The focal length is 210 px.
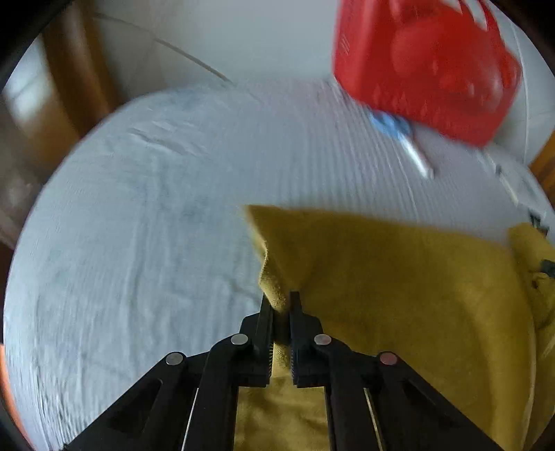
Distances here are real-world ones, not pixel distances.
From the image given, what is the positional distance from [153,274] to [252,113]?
224 mm

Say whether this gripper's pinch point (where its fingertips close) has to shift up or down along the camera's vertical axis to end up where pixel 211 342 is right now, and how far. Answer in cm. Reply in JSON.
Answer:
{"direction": "down", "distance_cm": 3.5}

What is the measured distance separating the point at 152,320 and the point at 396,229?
209mm

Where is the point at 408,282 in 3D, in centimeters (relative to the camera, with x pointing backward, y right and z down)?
(-14.7, 10.4, 3.4)

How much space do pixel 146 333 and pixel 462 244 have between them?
0.957ft

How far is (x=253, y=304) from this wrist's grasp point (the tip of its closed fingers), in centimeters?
2.3

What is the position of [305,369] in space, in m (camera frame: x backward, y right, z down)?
(-0.066, 0.009, 0.046)

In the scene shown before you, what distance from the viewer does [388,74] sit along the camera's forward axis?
174 millimetres

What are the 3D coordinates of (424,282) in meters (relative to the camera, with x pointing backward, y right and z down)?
(-0.146, 0.121, 0.035)

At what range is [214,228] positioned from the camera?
0.545 feet

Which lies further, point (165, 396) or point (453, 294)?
point (453, 294)

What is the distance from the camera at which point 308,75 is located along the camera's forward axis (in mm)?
381

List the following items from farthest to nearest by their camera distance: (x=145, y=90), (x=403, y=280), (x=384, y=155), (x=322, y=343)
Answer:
1. (x=145, y=90)
2. (x=384, y=155)
3. (x=403, y=280)
4. (x=322, y=343)

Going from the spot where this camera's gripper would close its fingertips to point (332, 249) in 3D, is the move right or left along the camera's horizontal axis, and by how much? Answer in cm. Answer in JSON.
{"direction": "right", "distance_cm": 3.9}

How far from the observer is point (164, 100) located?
28.1cm

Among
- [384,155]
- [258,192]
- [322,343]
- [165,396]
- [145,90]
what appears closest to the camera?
[165,396]

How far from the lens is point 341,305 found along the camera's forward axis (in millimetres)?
141

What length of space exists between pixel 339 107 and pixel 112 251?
332mm

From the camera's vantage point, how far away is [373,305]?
140 millimetres

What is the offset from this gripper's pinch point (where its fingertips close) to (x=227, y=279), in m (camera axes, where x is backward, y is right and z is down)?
(-0.017, -0.037, -0.007)

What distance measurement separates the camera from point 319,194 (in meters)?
0.182

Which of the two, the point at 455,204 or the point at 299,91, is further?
the point at 299,91

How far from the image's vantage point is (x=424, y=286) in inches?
5.71

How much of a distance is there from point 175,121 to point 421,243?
332mm

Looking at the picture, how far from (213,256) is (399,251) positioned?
14.9 centimetres

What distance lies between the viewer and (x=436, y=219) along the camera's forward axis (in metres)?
0.174

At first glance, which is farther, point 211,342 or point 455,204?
point 455,204
